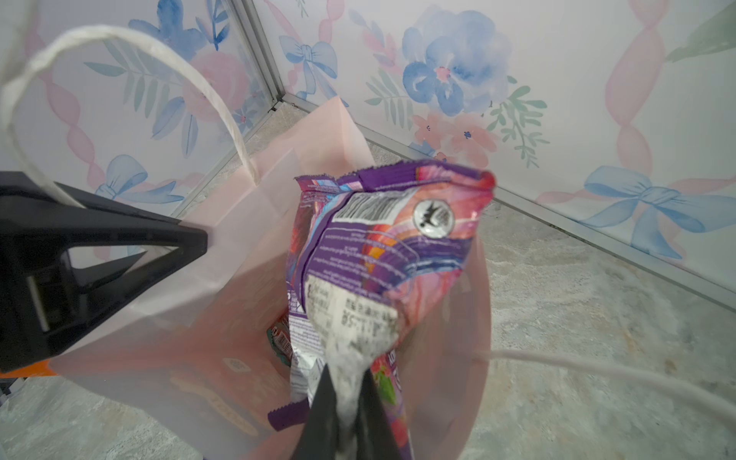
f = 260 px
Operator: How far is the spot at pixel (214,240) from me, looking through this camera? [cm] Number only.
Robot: 17.1
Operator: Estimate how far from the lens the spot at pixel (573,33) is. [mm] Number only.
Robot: 261
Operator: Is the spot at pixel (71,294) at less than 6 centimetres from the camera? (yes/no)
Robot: No
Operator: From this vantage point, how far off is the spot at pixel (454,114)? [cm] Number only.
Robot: 40.5
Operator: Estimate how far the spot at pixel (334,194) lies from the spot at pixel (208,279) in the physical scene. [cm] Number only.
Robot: 13.3
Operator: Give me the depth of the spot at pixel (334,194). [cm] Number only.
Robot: 10.4
